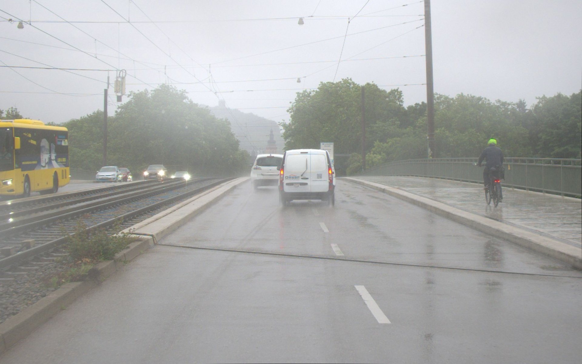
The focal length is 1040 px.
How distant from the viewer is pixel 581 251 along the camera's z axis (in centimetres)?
1592

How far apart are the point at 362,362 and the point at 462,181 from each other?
46982 millimetres

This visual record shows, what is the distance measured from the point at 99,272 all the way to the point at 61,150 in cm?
3443

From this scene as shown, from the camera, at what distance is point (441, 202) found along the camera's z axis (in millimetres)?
31911

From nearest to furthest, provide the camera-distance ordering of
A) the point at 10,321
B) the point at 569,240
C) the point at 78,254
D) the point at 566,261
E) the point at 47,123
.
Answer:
the point at 10,321, the point at 78,254, the point at 566,261, the point at 569,240, the point at 47,123

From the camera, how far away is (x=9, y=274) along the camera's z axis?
13.5m

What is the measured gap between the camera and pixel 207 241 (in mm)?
19697

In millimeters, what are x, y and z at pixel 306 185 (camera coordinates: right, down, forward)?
(543, 210, 31432)

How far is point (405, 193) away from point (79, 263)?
2608 centimetres

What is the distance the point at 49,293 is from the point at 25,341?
2867mm

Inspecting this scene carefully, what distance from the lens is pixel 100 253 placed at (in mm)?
14142

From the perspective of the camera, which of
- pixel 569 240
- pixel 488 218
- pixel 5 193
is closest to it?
pixel 569 240

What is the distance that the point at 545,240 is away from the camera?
18064 mm

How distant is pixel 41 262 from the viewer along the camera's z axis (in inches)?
607

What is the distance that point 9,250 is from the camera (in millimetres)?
17334

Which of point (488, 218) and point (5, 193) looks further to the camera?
point (5, 193)

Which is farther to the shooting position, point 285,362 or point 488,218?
point 488,218

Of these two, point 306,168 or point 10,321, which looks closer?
point 10,321

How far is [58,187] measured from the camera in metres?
45.1

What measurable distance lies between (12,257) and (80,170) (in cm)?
3465

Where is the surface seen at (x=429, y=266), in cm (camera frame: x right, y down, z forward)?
(211, 131, 1554)

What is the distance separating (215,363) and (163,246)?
11172mm

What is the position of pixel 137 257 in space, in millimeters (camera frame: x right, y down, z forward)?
(-2283, 1175, 15599)
